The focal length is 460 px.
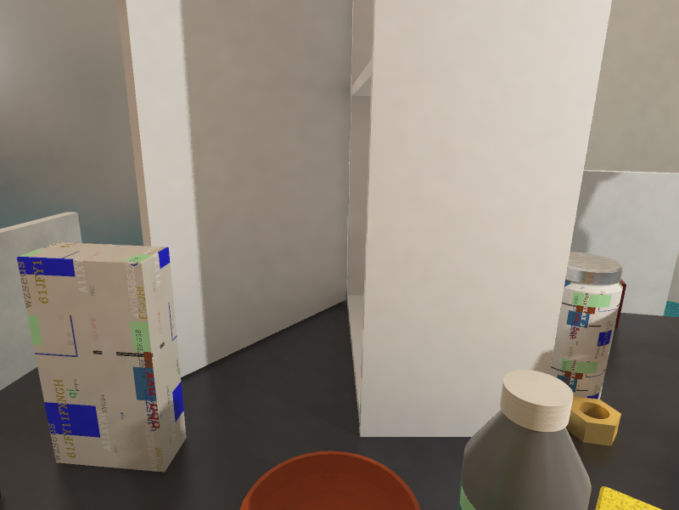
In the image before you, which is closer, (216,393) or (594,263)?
(594,263)

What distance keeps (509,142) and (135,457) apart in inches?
14.34

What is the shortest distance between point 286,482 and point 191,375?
8.49 inches

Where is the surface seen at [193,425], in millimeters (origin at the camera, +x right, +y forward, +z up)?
(-129, 404, -151)

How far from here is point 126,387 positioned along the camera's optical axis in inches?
13.01

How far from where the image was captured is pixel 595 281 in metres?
0.400

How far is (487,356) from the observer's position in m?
0.374

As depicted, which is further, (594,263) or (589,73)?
(594,263)

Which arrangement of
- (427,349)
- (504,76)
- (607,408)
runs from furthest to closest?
(607,408) > (427,349) > (504,76)

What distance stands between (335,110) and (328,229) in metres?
0.155

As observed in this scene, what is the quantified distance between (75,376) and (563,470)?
320mm

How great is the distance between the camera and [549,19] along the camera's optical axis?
0.303m

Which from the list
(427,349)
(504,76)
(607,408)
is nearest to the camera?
(504,76)

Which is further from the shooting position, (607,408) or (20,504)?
(607,408)

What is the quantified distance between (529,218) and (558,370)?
0.174 metres

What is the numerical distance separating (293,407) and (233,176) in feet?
0.790

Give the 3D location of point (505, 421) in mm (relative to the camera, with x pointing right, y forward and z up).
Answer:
(78, 213, -78)

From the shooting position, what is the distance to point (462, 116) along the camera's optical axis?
320mm

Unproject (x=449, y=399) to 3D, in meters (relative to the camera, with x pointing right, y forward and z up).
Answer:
(0.093, 0.385, -0.122)

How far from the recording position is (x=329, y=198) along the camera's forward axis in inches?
24.00

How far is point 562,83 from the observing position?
31.5 cm

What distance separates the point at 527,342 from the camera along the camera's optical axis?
14.61 inches

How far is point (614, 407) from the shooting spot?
0.440 metres
